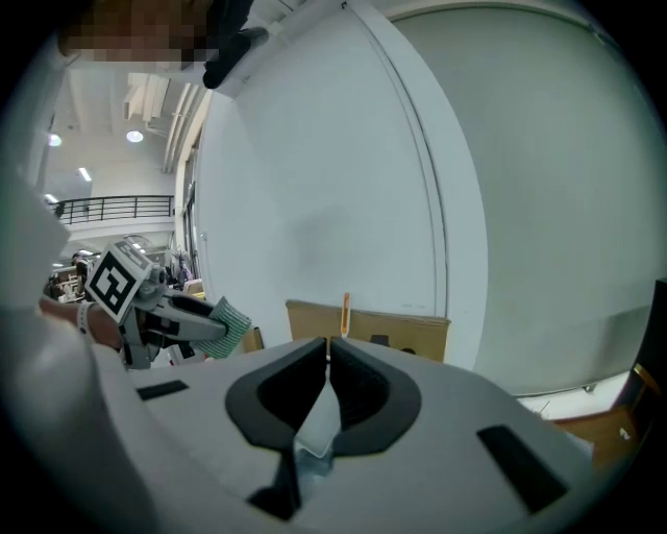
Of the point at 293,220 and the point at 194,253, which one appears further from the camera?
the point at 194,253

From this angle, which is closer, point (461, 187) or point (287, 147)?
point (461, 187)

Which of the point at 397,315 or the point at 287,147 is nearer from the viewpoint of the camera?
the point at 397,315

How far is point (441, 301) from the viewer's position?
349 millimetres

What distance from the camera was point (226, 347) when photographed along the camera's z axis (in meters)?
0.181

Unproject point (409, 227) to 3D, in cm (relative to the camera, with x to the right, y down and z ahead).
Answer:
(19.7, -9.5, 38.1)

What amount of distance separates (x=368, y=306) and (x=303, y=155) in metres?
0.597

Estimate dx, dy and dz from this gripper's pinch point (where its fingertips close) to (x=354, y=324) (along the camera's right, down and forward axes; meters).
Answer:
(0.074, 0.137, 0.366)

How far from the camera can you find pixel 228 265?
102.5cm

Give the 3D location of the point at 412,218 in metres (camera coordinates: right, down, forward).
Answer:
(0.203, -0.119, 0.374)

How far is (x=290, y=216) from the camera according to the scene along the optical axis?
60.8cm

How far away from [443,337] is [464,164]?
41.8 centimetres

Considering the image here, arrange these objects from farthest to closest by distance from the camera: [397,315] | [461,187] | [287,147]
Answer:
[287,147]
[397,315]
[461,187]

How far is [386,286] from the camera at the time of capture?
1.428 ft

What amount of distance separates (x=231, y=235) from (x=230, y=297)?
497 millimetres

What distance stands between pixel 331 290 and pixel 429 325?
322mm

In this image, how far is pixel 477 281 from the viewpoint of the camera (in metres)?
0.283

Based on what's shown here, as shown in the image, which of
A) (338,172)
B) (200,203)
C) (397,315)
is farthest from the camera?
(200,203)

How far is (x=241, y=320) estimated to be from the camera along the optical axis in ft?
0.665

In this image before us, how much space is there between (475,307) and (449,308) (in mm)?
63

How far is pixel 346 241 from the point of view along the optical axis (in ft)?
1.598

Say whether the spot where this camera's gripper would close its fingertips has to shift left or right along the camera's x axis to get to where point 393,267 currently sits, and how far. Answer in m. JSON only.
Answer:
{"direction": "right", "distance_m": 0.172}

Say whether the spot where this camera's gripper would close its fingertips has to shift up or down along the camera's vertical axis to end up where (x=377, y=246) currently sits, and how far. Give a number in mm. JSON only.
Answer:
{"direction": "up", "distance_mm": 103}

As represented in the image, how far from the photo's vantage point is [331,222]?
1.664 feet

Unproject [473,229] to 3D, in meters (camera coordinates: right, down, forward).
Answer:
(0.311, -0.076, 0.277)

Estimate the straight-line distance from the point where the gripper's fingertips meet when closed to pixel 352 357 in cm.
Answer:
3.3

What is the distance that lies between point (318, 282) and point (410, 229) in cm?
35.2
